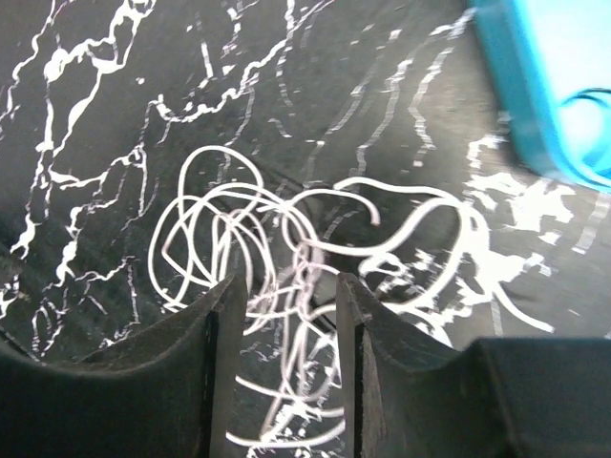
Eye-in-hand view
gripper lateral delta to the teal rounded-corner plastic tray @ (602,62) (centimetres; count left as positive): -12.6
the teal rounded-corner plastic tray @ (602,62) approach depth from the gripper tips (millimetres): 74
